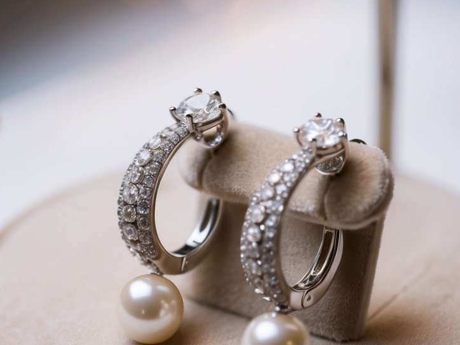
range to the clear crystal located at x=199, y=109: 6in
